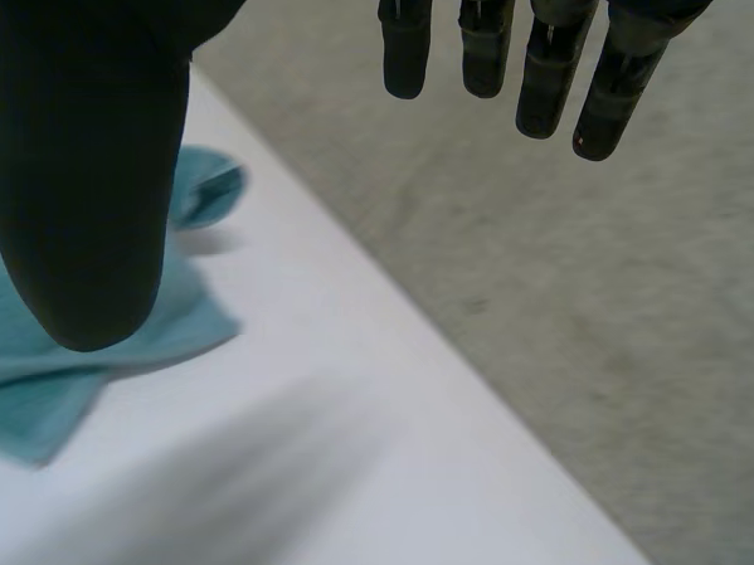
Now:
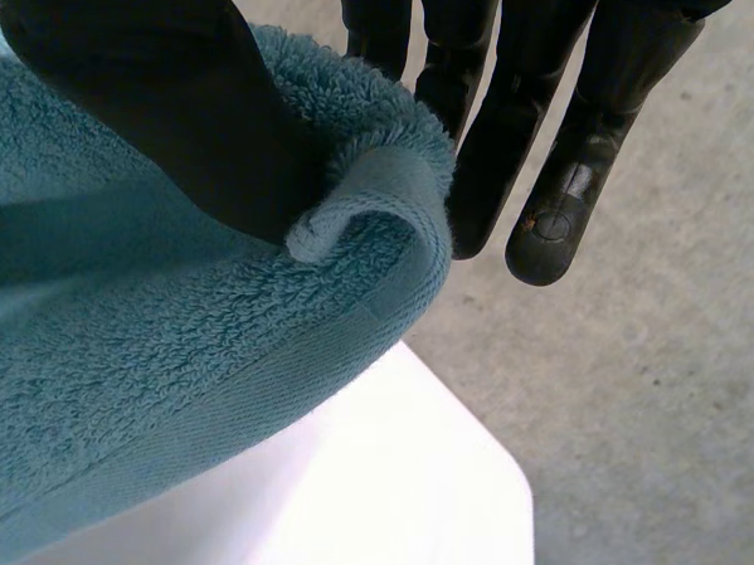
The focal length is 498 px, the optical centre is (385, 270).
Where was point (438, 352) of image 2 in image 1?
[568, 447]
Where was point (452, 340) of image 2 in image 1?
[582, 436]
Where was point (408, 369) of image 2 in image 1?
[539, 464]
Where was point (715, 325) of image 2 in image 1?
out of view
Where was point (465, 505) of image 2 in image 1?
out of view
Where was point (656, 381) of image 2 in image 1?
out of view
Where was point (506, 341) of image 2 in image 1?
[641, 441]
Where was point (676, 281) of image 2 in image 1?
out of view
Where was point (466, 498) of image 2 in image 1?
out of view
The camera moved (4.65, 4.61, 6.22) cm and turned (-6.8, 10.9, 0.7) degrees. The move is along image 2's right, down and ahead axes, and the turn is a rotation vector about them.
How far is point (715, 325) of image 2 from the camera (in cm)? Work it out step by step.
In image 1: out of view, so can't triangulate
Estimated depth ≈ 57.8 cm
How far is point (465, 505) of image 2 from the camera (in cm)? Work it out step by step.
In image 1: out of view, so can't triangulate
Estimated depth ≈ 50.7 cm
